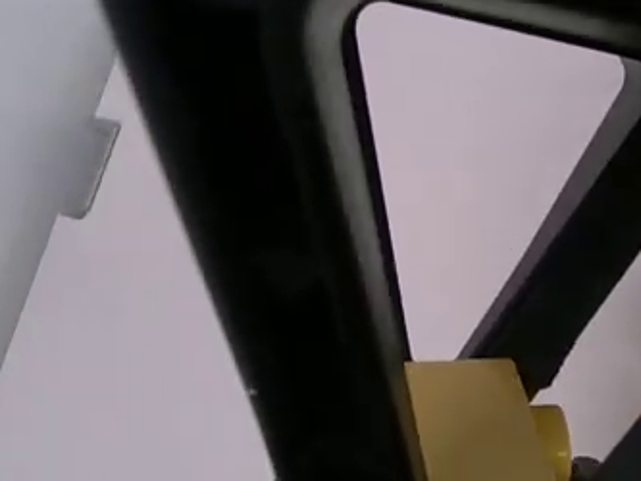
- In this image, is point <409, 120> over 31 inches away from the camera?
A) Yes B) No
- B
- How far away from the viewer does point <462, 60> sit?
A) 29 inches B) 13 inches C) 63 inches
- B
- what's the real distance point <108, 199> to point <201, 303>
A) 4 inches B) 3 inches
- A
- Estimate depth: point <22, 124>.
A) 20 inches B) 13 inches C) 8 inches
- A
